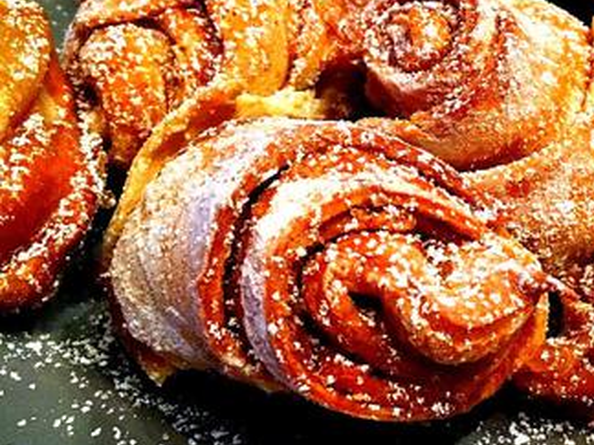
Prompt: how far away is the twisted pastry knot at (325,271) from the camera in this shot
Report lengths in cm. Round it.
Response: It's about 34 cm away.

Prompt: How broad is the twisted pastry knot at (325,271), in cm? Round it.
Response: Something like 6 cm.

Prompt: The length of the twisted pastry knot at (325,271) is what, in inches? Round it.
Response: It's 4 in long.

